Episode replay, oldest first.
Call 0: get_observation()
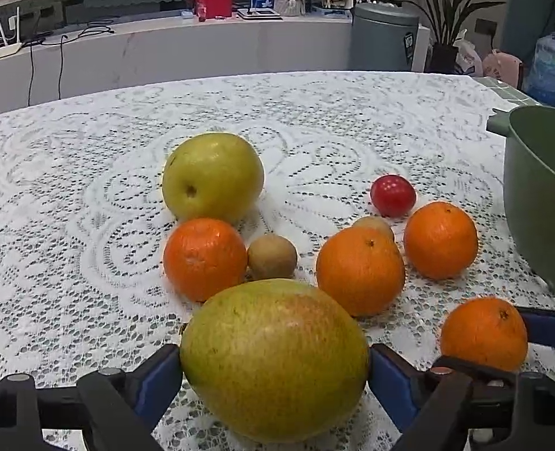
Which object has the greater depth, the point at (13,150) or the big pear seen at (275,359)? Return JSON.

{"answer": "point at (13,150)"}

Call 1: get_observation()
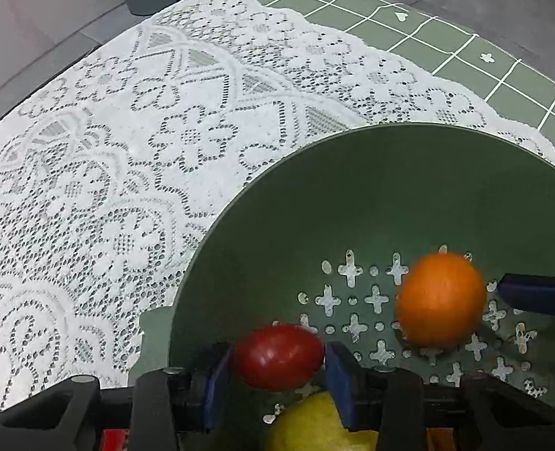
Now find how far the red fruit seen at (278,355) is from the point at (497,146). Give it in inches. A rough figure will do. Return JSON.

{"answer_in": 5}

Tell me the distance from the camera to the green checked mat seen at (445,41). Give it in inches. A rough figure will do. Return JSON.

{"answer_in": 14}

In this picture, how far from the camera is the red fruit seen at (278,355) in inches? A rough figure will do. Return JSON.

{"answer_in": 6}

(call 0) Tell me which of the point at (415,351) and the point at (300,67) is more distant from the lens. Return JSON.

{"answer": "point at (300,67)"}

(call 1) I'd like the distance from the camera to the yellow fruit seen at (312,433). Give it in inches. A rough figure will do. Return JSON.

{"answer_in": 5}

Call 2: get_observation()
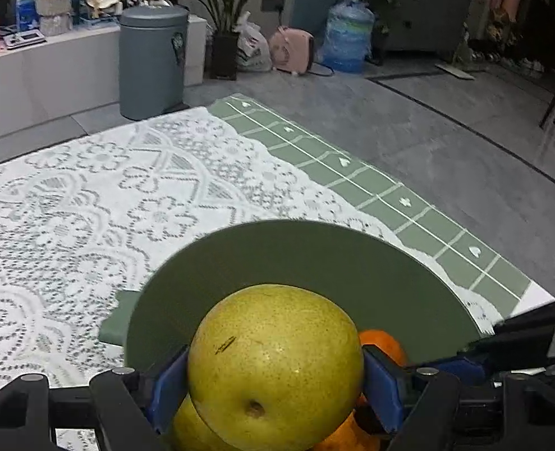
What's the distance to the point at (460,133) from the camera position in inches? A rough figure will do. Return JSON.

{"answer_in": 73}

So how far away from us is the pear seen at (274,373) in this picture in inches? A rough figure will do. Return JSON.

{"answer_in": 4}

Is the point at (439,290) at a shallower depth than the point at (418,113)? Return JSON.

{"answer": true}

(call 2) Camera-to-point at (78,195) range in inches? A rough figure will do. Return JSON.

{"answer_in": 16}

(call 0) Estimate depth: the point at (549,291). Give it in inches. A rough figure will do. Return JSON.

{"answer_in": 9}

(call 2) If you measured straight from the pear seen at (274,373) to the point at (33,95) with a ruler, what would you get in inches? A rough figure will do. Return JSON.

{"answer_in": 60}

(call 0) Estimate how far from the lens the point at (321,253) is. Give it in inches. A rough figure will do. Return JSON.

{"answer_in": 8}

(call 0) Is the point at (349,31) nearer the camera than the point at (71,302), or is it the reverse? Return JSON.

{"answer": "point at (71,302)"}

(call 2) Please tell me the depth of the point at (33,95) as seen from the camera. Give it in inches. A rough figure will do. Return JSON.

{"answer_in": 49}

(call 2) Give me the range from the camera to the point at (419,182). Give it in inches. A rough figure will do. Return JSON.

{"answer_in": 55}

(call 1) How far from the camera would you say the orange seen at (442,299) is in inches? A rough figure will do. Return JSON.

{"answer_in": 7}

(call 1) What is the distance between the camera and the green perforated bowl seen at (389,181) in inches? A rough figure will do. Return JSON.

{"answer_in": 8}

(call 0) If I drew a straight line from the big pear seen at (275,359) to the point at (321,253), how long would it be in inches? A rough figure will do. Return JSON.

{"answer_in": 4}

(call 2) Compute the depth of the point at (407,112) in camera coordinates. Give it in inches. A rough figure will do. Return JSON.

{"answer_in": 76}

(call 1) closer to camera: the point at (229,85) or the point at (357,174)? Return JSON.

{"answer": "point at (357,174)"}

